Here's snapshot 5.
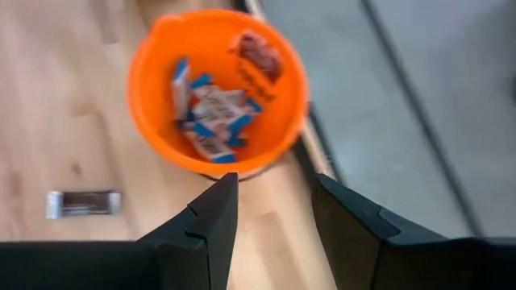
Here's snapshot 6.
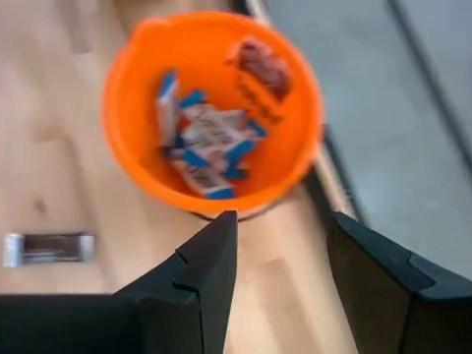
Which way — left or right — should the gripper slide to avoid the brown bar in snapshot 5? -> right
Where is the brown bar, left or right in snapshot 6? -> left
